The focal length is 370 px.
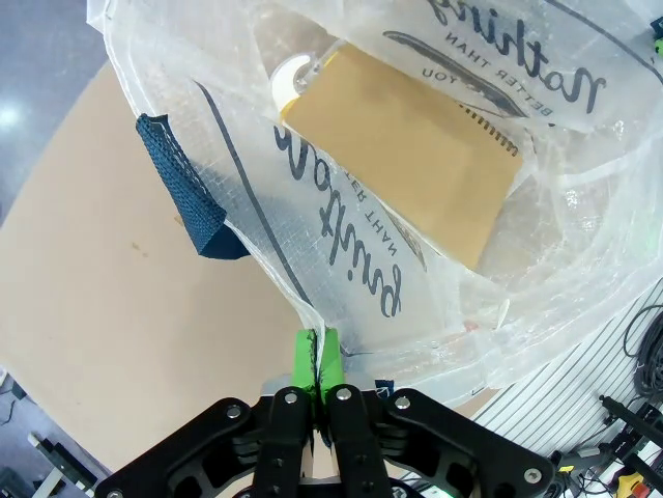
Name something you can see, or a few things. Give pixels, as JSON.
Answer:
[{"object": "brown notebook", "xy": [405, 144]}]

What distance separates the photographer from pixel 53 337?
37.4 centimetres

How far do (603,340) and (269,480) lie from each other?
0.382 m

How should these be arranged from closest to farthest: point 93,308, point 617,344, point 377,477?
point 377,477 → point 617,344 → point 93,308

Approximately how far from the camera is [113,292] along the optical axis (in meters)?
0.369

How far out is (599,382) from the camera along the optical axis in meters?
0.323

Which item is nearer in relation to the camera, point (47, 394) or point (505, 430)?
point (505, 430)

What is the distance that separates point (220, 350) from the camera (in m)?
0.391

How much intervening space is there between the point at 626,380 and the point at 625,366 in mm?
19

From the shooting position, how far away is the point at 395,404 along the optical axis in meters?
0.103

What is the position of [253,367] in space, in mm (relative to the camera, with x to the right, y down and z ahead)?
(-95, 111, 397)

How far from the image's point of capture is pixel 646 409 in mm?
320

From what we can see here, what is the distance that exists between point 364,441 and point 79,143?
42.3cm

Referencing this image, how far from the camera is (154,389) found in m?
0.396

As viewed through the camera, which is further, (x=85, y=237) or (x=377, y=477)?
(x=85, y=237)

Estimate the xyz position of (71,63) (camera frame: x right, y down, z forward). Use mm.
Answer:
(-1034, -787, 1029)

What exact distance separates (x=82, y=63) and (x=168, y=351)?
1338 millimetres

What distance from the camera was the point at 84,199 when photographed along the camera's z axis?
0.345 meters
